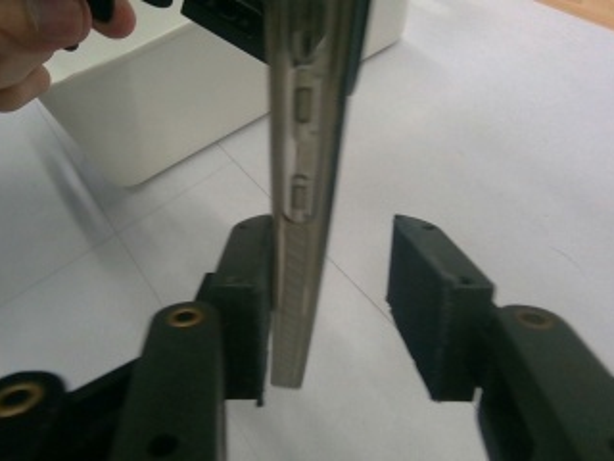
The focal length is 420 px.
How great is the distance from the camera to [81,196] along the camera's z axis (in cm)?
28.7

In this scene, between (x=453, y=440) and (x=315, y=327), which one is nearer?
(x=453, y=440)

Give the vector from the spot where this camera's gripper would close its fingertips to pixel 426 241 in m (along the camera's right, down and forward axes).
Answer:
(0.021, -0.006, -0.020)

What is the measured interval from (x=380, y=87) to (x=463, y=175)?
3.99 inches

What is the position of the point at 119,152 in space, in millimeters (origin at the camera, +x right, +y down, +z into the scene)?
(-117, -49, 256)

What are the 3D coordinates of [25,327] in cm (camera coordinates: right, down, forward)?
(-16.4, 5.7, 23.6)

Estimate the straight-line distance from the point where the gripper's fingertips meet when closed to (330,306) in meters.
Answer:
0.12

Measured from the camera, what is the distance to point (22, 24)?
4.52 inches

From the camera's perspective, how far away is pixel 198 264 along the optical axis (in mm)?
249

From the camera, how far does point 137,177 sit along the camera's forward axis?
27.7cm

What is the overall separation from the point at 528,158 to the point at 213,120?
0.21m

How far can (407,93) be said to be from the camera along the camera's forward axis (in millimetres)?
315

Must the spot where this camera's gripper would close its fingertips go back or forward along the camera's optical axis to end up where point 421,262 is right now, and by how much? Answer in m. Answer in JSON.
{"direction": "back", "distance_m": 0.025}

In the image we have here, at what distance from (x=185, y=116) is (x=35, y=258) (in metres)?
0.13

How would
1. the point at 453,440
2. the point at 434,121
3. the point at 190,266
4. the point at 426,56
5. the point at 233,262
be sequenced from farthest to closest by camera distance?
the point at 426,56
the point at 434,121
the point at 190,266
the point at 453,440
the point at 233,262

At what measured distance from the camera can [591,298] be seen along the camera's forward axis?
0.22m

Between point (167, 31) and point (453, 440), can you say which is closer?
point (453, 440)

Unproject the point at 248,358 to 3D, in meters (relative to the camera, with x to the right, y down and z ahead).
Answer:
(-0.011, 0.024, 0.079)

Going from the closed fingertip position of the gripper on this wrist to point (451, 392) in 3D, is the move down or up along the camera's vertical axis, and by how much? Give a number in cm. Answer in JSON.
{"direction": "down", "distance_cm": 2.3}

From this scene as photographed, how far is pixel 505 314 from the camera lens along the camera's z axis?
7.4 centimetres

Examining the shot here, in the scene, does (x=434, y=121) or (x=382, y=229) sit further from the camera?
(x=434, y=121)

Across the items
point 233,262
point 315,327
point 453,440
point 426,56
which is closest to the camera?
point 233,262

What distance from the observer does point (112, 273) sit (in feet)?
0.82

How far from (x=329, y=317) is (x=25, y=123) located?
0.30 metres

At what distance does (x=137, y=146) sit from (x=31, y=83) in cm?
10.1

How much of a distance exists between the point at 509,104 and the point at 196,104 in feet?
0.71

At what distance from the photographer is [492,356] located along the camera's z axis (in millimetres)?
71
